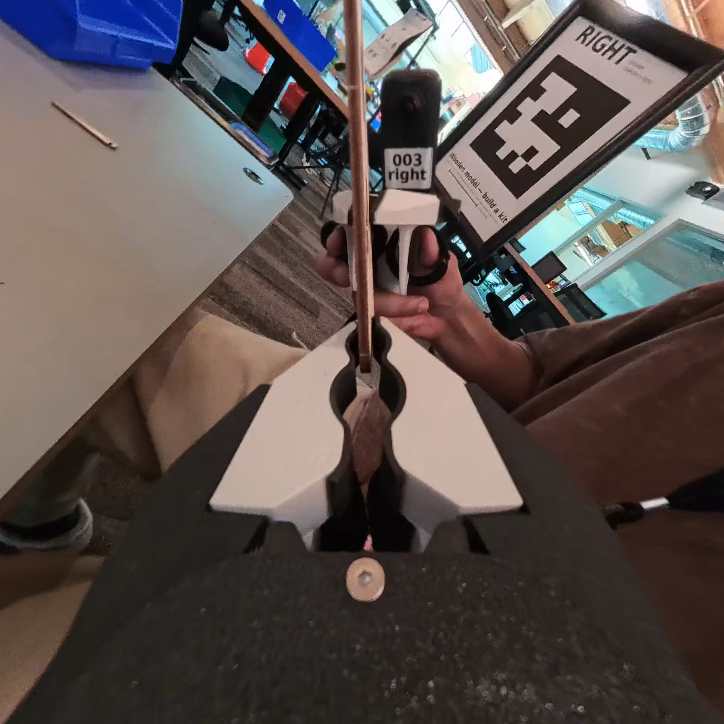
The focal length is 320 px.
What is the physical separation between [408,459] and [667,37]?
0.590 m

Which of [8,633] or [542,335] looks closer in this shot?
[8,633]

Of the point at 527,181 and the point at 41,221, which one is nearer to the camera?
the point at 41,221

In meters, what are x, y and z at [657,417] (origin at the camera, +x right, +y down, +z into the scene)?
(0.229, 0.043, 0.243)

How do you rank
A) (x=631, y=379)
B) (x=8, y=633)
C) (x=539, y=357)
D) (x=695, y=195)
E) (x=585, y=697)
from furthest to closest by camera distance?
(x=695, y=195)
(x=539, y=357)
(x=631, y=379)
(x=8, y=633)
(x=585, y=697)

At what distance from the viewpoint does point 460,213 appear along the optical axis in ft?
1.651

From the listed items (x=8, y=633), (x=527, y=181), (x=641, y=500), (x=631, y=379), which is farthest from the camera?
(x=527, y=181)

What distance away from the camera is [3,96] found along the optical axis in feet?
0.868

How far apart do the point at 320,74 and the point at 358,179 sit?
1.779m

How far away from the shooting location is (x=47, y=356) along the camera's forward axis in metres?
0.180

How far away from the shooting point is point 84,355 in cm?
19.3

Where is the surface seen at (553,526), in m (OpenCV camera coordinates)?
(0.036, 0.031, 0.060)

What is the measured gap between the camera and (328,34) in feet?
7.577

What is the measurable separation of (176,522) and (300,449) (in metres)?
0.027

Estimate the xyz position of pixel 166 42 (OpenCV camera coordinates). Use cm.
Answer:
(-27.5, -45.1, 45.4)

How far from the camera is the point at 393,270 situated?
0.233 metres

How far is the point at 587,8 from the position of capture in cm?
41.8

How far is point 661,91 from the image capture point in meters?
0.351

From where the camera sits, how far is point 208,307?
47.22 inches

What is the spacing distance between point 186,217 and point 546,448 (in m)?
0.407

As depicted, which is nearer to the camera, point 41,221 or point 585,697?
point 585,697

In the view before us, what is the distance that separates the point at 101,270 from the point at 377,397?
0.268 metres

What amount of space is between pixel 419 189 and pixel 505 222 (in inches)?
9.56
